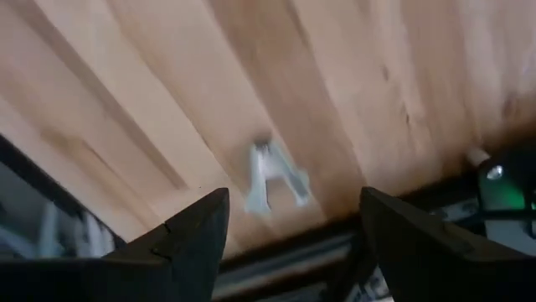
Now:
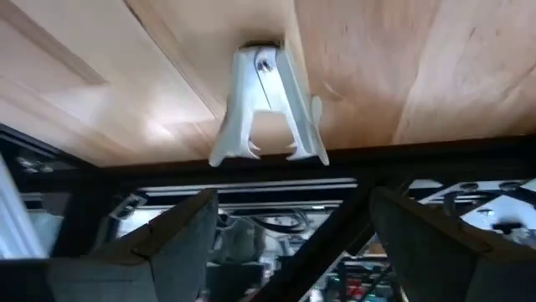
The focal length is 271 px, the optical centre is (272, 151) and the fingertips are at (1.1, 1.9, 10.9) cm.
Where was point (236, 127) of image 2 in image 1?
[257, 193]
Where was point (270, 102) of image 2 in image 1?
[273, 174]
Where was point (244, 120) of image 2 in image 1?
[261, 188]
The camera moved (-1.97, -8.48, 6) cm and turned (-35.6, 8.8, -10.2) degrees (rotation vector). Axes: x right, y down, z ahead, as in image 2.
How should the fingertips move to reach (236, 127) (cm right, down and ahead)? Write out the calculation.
In image 1: (257, 193)
Lens distortion: small
Corrected for the turn = (257, 193) rotated by (35.6, -8.8, 10.2) degrees = (218, 5)
Disparity in y = 5 - 127 = -122 px
Pixels from centre = 5 - 151 = -146 px
Depth = (focal length * move down - pixels from centre * move ahead) / disparity = (271 * (-8.48) - (-146) * 6) / (-122) = (-2298.08 - (-876)) / (-122) = -1422.08 / (-122) = 11.7 cm
Right of the camera = (x - centre x) * depth / focal length = (236 - 272) * 11.7 / 271 = -1.6 cm
Down from the camera = (y - centre y) * depth / focal length = (127 - 151) * 11.7 / 271 = -1.0 cm
Offset = (right, down, depth) - fingertips = (-1.6, -1.0, 11.7) - (1.1, 1.9, 10.9) = (-2.7, -2.9, 0.8) cm
If I closed now, would that point be between the fingertips? no
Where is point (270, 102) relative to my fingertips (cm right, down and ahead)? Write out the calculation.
In image 1: (273, 174)
Lens distortion: small
Corrected for the turn = (273, 174) rotated by (35.6, -8.8, 10.2) degrees = (239, -15)
Disparity in y = -15 - 102 = -117 px
Pixels from centre = -15 - 151 = -166 px
Depth = (focal length * move down - pixels from centre * move ahead) / disparity = (271 * (-8.48) - (-166) * 6) / (-117) = (-2298.08 - (-996)) / (-117) = -1302.08 / (-117) = 11.1 cm
Right of the camera = (x - centre x) * depth / focal length = (270 - 272) * 11.1 / 271 = -0.1 cm
Down from the camera = (y - centre y) * depth / focal length = (102 - 151) * 11.1 / 271 = -2.0 cm
Offset = (right, down, depth) - fingertips = (-0.1, -2.0, 11.1) - (1.1, 1.9, 10.9) = (-1.2, -3.9, 0.2) cm
If I closed now, would that point be between the fingertips? no
